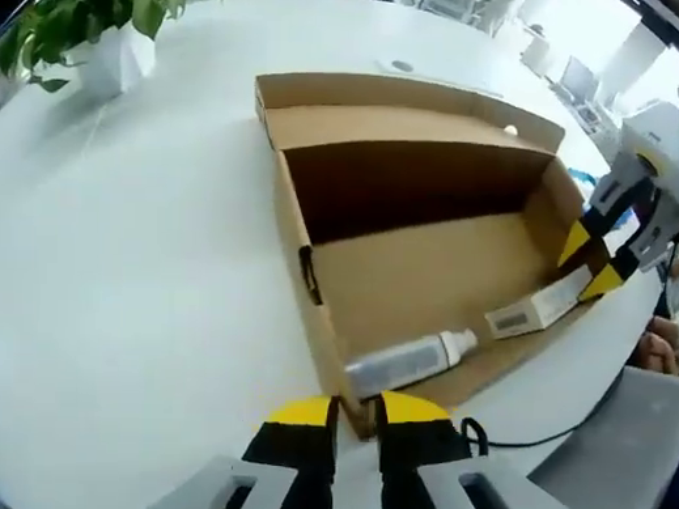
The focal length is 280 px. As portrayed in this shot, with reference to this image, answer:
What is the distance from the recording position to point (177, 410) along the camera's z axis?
15.2cm

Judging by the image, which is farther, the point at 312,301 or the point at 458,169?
the point at 458,169

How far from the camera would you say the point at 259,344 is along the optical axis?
185mm

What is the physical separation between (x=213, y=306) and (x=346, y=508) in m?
0.184

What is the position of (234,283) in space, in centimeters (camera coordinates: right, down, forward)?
(-8.0, 2.1, 20.0)

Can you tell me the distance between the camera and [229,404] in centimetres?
16.3

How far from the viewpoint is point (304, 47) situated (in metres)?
0.370

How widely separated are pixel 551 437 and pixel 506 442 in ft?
0.246

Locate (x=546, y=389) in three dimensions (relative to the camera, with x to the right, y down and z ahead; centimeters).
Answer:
(21.4, 13.8, 20.2)

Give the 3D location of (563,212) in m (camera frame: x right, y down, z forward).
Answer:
(0.246, -0.052, 0.230)

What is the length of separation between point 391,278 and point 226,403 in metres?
0.159

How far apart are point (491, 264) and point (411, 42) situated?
1.758 feet

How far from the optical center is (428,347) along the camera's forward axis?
173 millimetres

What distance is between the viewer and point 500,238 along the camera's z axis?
26.1cm

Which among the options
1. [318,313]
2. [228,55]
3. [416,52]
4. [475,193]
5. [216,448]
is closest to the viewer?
[318,313]

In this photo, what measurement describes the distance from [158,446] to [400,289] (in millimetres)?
234

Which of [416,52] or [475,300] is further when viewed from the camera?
[416,52]

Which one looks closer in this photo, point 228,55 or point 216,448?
point 216,448

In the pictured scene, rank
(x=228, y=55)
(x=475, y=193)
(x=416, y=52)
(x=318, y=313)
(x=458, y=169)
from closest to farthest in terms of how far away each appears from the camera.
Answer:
1. (x=318, y=313)
2. (x=458, y=169)
3. (x=475, y=193)
4. (x=228, y=55)
5. (x=416, y=52)

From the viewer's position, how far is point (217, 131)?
0.855 feet

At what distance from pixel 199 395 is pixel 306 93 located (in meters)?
0.295

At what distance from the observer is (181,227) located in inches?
8.28

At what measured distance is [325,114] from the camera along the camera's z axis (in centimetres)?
23.1
